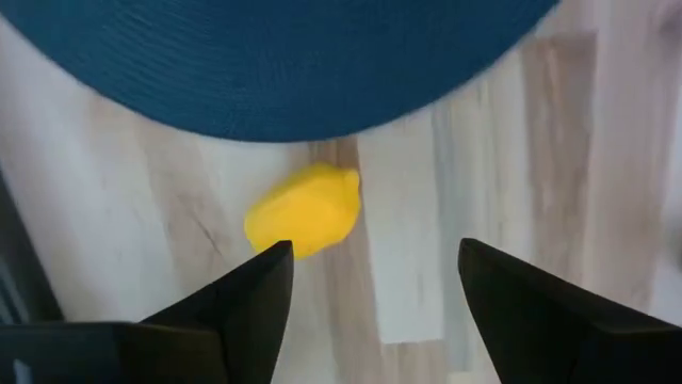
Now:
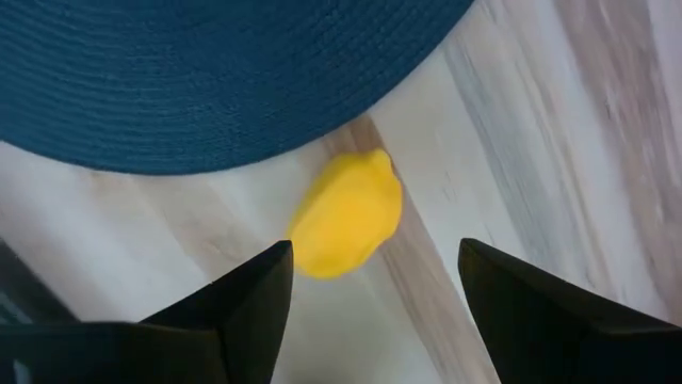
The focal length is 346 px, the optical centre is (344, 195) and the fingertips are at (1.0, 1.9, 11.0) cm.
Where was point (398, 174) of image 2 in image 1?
[361, 195]
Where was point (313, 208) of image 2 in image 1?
[283, 197]
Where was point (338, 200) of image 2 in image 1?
[305, 197]
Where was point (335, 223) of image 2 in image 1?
[296, 215]
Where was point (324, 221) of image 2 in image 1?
[287, 210]
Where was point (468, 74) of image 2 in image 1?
[445, 137]
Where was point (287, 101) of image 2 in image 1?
[293, 102]
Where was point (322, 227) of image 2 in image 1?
[284, 215]
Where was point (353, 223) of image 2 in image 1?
[310, 220]
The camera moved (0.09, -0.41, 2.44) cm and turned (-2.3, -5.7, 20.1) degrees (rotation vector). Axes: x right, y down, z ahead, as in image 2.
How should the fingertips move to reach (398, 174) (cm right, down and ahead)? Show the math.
In image 1: (361, 195)
Lens distortion: small
With the camera's turn undone = (361, 195) rotated by (2.3, 5.7, -20.1) degrees = (392, 169)
Disparity in x = 392 − 398 = -6 px, too small to triangulate
Estimated depth ≈ 18.3 cm
Right of the camera = (x − centre x) × depth ÷ focal length = (398 − 344) × 18.3 ÷ 346 = 2.9 cm
Down from the camera = (y − centre y) × depth ÷ focal length = (174 − 195) × 18.3 ÷ 346 = -1.1 cm
Offset = (right, down, depth) − fingertips = (2.9, -1.1, 18.3) − (1.0, 1.9, 11.0) = (1.9, -3.0, 7.3) cm
Between the fingers? no
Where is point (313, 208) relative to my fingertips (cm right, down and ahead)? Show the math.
In image 1: (283, 197)
Lens distortion: small
With the camera's turn undone = (283, 197) rotated by (2.3, 5.7, -20.1) degrees = (319, 198)
Disparity in y = 198 − 208 = -10 px
Pixels from centre = 198 − 195 = 3 px
Depth = (focal length × move down − pixels from centre × move ahead) ÷ disparity = (346 × (-0.41) − 3 × 2.44) ÷ (-10) = (-141.86 − 7.32) ÷ (-10) = -149.18 ÷ (-10) = 14.9 cm
Right of the camera = (x − centre x) × depth ÷ focal length = (313 − 344) × 14.9 ÷ 346 = -1.3 cm
Down from the camera = (y − centre y) × depth ÷ focal length = (208 − 195) × 14.9 ÷ 346 = 0.6 cm
Offset = (right, down, depth) − fingertips = (-1.3, 0.6, 14.9) − (1.0, 1.9, 11.0) = (-2.3, -1.3, 3.9) cm
Between the fingers? no
